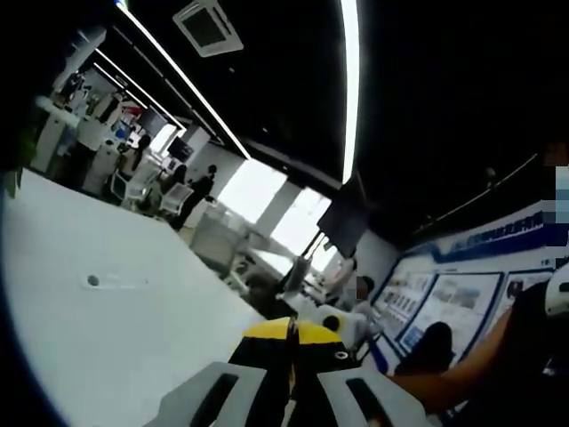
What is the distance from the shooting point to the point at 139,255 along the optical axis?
0.543 m

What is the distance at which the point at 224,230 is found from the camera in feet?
5.139

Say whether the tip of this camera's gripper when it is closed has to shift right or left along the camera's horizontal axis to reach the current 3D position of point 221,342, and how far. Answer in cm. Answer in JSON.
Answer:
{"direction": "left", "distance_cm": 22.3}

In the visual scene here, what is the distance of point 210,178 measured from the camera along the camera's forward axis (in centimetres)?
331.5

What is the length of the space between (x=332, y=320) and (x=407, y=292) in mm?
3074

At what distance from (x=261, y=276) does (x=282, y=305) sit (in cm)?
135.7

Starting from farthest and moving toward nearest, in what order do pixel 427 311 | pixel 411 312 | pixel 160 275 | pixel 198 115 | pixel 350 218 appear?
pixel 198 115 → pixel 411 312 → pixel 427 311 → pixel 350 218 → pixel 160 275

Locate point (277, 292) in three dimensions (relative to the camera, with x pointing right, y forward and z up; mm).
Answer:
(-99, 1094, -359)

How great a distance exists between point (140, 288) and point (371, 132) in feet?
8.791

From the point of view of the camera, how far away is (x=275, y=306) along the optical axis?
3.180 ft

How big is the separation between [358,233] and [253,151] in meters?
4.963

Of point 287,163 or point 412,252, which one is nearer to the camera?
point 412,252

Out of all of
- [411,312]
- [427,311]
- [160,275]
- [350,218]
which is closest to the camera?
[160,275]

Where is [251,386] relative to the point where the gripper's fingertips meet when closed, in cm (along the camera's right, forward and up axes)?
(-1.2, -7.9, 0.0)

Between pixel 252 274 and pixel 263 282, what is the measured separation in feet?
0.590

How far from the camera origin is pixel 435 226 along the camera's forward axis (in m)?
2.747

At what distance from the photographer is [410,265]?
10.377ft

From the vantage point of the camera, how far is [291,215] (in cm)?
506.2

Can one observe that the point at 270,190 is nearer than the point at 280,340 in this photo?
No

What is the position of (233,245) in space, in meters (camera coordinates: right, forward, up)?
(-0.536, 1.603, -0.112)

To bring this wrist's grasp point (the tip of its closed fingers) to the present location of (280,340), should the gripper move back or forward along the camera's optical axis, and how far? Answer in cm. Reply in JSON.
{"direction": "back", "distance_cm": 4.3}

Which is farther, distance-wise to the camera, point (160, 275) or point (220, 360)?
point (160, 275)

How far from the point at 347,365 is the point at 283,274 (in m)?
2.169

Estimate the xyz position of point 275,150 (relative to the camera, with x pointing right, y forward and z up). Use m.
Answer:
(-0.487, 4.478, 2.079)

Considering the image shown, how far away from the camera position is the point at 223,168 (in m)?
5.483

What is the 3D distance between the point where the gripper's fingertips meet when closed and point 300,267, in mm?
992

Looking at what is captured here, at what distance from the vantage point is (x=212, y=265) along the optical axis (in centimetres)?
144.9
